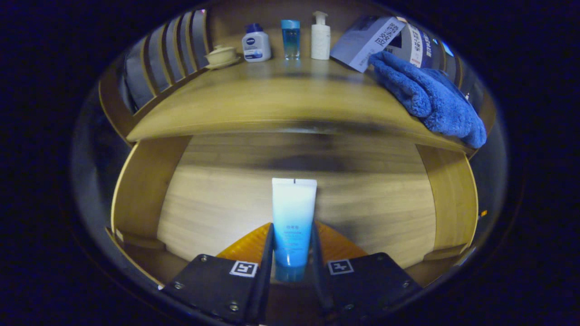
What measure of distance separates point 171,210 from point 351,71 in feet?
1.345

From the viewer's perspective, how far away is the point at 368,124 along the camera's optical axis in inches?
4.10

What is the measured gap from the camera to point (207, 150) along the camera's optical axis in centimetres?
24.4

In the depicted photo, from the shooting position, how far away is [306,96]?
128mm

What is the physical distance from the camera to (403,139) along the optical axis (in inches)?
4.10

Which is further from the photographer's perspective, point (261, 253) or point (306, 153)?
point (306, 153)

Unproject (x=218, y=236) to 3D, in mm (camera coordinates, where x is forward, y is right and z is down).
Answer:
(160, -99, 103)

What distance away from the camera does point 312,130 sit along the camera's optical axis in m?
0.108

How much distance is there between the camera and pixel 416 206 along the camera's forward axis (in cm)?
17.2

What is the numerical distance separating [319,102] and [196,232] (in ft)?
0.792

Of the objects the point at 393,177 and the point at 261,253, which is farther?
the point at 393,177

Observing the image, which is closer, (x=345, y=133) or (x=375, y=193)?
(x=345, y=133)

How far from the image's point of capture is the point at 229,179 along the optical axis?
0.210m

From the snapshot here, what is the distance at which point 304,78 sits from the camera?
15.9 cm

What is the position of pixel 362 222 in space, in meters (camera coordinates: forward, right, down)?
(0.167, 0.091, 0.081)

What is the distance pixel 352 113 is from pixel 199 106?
15.7 centimetres

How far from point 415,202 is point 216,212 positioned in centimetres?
30.8
